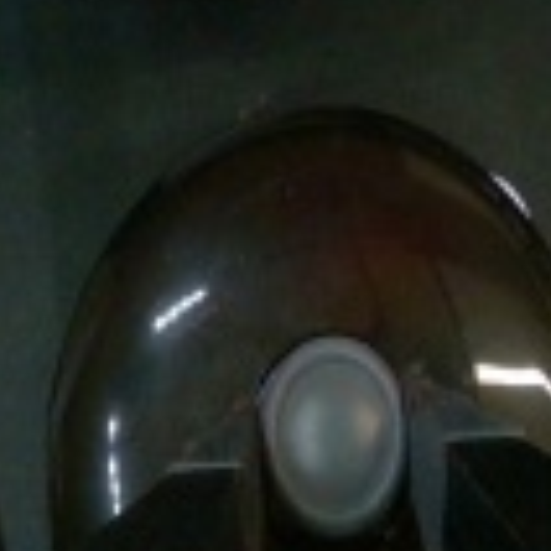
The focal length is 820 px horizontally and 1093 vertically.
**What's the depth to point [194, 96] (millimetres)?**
241 millimetres

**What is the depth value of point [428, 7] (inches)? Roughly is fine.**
10 inches

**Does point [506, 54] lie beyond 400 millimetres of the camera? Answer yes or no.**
No

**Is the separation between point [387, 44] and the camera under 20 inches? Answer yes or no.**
Yes

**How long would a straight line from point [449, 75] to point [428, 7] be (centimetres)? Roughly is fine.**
2 centimetres

